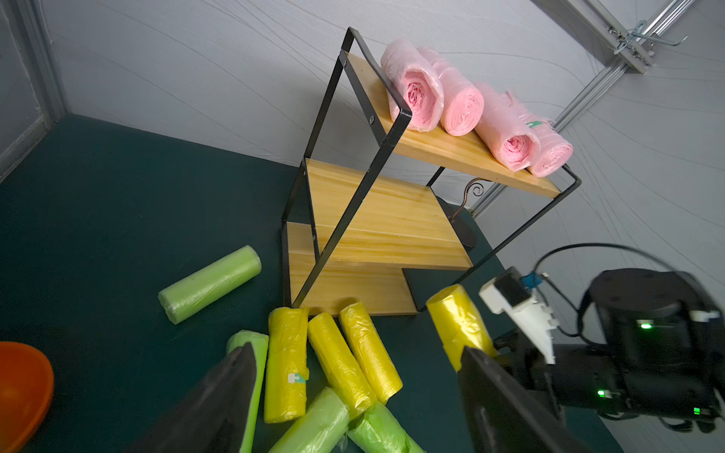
Q: Cropping away the upper part of the picture bit by bit, which of the light green roll at (195, 291) or the pink roll at (409, 70) is the last to remain?
(A) the pink roll
(B) the light green roll
A: B
Q: If the gripper is at the image centre, which way, right or left, must it move in the image to reach the light green roll at (195, 291)?
(A) left
(B) right
A: A
Q: From the camera's view, which way should the light green roll at (195, 291) not be slid if it is meant to get closer to the pink roll at (409, 70) sideways: left or right?
(A) left
(B) right
A: A
Q: If you convert top-origin pixel y to y-up coordinates using y' = height - y, which has the larger y', the outermost yellow roll at (358, 327) or the pink roll at (409, 70)?
(A) the outermost yellow roll
(B) the pink roll
A: B
Q: Which of the pink roll at (409, 70) or the light green roll at (195, 291) could the wrist camera touch with a longer straight move?
(A) the light green roll
(B) the pink roll
A: A
Q: In the OpenGL convention, where the camera looks down the negative z axis, which object has the more negative z value, the light green roll at (195, 291) or the pink roll at (409, 70)?
(A) the light green roll
(B) the pink roll
A: A
